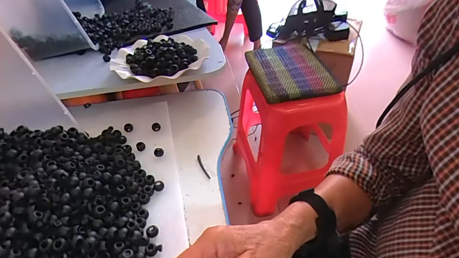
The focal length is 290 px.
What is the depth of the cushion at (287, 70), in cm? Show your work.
Edge pixels: (244, 54), (342, 90)
Actual size ≈ 34.8 cm
Size in pixels = √((342 − 244)² + (90 − 54)²) = 104 px
Depth = focal length × actual size / size in pixels = 290 × 34.8 / 104 = 97.0 cm
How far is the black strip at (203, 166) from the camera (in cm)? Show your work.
Edge pixels: (197, 154), (209, 179)
Actual size ≈ 4.5 cm
Size in pixels = √((209 − 197)² + (179 − 154)²) = 28 px
Depth = focal length × actual size / size in pixels = 290 × 4.5 / 28 = 46.6 cm
